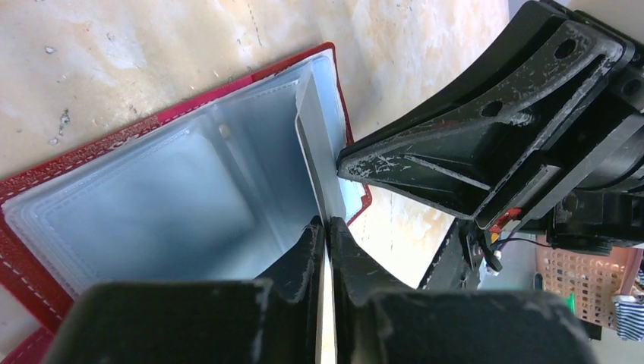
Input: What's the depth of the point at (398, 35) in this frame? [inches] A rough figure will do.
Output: 10 inches
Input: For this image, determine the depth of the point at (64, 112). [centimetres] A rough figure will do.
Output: 10 centimetres
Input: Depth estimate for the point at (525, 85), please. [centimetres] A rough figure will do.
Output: 14 centimetres
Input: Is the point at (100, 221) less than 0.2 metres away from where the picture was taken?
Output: yep
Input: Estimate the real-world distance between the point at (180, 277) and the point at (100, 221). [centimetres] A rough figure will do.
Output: 4 centimetres
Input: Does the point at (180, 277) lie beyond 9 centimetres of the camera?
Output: yep
